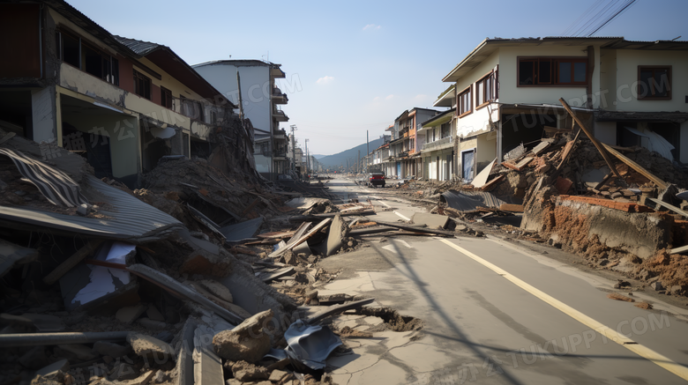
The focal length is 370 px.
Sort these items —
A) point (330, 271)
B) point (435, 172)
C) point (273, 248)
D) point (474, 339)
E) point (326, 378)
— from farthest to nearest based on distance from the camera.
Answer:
point (435, 172) > point (273, 248) > point (330, 271) > point (474, 339) > point (326, 378)

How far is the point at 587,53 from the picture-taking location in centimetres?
2083

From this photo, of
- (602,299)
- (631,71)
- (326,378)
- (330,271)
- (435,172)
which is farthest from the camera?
(435,172)

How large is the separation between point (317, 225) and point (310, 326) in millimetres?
6310

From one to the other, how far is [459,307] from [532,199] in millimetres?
6985

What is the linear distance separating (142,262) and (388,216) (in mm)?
11133

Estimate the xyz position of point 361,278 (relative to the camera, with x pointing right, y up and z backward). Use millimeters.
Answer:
(301, -1511, -6449)

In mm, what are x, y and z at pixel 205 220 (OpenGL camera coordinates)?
(-3947, -802, -10484)

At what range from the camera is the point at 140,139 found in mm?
16875

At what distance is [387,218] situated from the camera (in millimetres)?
14023

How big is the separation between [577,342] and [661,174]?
1786 cm

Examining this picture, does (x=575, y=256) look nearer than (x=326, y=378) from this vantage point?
No

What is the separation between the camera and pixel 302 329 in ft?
13.1

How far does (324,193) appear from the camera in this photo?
27594 millimetres

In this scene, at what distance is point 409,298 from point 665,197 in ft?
19.0

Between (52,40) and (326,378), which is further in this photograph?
(52,40)

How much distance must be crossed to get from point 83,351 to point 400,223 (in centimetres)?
919

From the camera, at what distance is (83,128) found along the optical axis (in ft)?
51.0

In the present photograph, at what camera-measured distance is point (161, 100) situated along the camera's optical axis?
2117 cm

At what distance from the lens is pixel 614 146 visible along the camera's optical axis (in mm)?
18109

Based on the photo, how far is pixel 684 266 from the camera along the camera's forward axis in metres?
5.26

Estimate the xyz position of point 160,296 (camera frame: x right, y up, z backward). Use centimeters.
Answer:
(-219, -125, -441)
